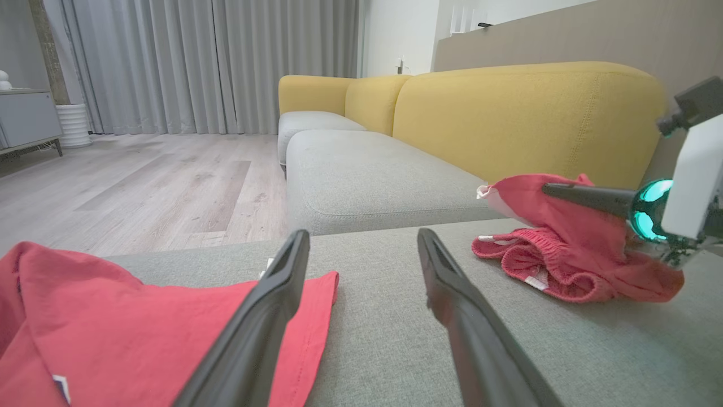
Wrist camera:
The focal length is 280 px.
I'd like the distance from the camera to the wood floor at <141, 181>. (in feet) No need to be exact. Number only.
5

I need to know which of point <184, 335> and point <77, 236> is farther from the camera.
point <77, 236>

Range to point <199, 157>? (in feet) No need to be exact. Number only.
7

Which one is deeper in the image, point <74, 356> or point <247, 356>?
point <74, 356>

Point <325, 87> is less than 10 ft from camera, true? (yes/no)
Yes

